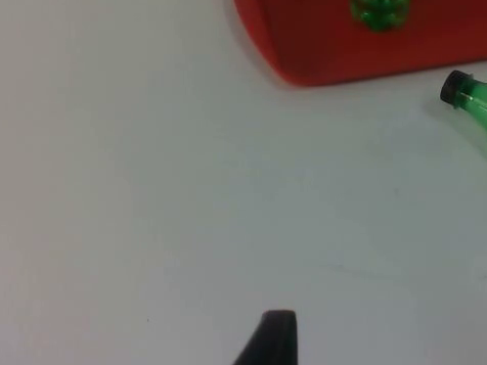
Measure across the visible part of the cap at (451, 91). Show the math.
True span ≈ 2.8 cm
Edges: (446, 101), (462, 73)
Apparent span = √((462 - 446)² + (101 - 73)²) = 32 px
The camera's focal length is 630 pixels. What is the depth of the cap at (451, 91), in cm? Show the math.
Depth = focal length · true span / apparent span = 630 · 2.8 / 32 = 55.1 cm
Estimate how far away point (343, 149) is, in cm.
53.7
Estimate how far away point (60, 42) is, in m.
0.625
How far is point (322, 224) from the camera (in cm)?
48.6
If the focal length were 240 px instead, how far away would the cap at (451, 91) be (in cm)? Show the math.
Depth = focal length · true span / apparent span = 240 · 2.8 / 32 = 21.0 cm
